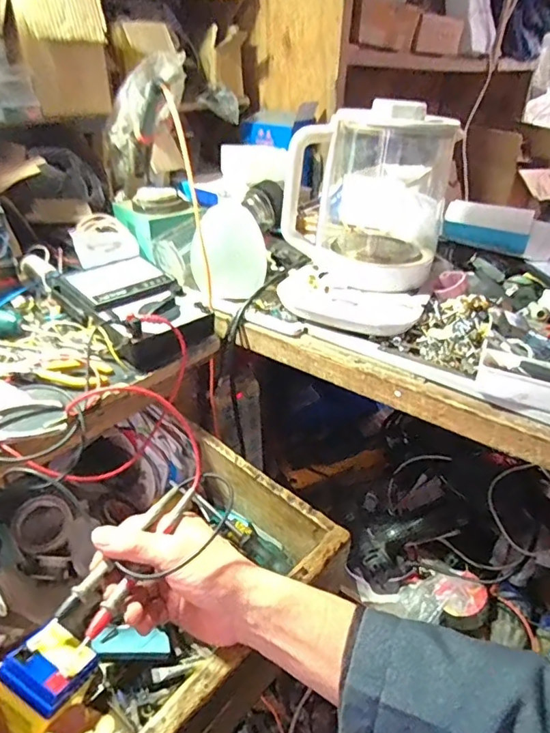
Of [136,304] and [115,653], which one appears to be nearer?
[115,653]

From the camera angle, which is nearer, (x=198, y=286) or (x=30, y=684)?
(x=30, y=684)

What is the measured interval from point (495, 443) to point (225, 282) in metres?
0.38

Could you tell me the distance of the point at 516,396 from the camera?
466mm

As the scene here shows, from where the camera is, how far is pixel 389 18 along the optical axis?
106.6cm

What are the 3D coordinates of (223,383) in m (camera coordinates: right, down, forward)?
(-0.070, 0.023, 0.693)

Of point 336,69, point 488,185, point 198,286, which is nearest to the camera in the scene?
point 198,286

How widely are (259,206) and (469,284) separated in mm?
314

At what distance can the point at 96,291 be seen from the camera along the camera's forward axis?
1.921ft

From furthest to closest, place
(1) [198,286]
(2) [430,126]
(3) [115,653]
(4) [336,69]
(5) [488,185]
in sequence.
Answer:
(5) [488,185] > (4) [336,69] > (1) [198,286] > (2) [430,126] > (3) [115,653]

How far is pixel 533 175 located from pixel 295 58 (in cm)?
101.9

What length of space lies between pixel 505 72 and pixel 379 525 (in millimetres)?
1624

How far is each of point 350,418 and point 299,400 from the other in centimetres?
9.6

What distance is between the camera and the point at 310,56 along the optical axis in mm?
1023

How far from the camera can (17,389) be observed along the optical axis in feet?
1.66

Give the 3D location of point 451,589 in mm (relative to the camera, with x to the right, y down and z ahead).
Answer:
(237, 300, 691)

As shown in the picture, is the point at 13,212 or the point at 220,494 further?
the point at 13,212

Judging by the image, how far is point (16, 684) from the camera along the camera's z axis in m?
0.33

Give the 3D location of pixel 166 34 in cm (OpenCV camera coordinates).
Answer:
(-19.0, -57.9, 89.4)

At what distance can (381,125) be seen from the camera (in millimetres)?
554

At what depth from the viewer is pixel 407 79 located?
140.0 cm

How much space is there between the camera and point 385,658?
35.1 centimetres

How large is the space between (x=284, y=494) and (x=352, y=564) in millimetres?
315
